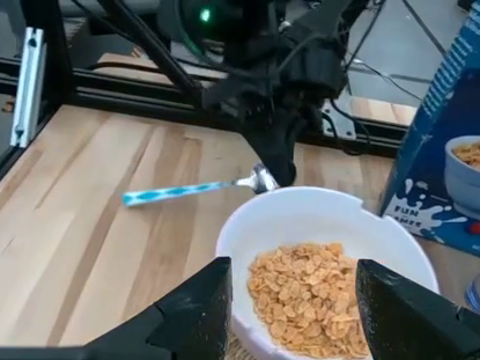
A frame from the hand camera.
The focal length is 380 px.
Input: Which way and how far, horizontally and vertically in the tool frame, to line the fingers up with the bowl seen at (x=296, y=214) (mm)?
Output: right by 24 mm, down by 81 mm
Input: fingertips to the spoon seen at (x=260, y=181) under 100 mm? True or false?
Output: false
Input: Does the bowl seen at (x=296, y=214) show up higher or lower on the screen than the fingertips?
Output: higher
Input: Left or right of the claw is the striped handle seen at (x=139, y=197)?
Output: left
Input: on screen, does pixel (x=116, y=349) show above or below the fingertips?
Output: below
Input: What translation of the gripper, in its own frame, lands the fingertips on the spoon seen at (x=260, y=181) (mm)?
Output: left by 12 mm, down by 66 mm, forward by 323 mm
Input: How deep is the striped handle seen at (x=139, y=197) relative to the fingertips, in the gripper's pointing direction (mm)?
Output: around 328 mm
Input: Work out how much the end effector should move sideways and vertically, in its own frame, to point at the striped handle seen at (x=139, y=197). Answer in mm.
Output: left by 157 mm, down by 87 mm
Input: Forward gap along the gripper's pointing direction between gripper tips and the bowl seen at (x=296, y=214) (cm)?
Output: around 25.6 cm
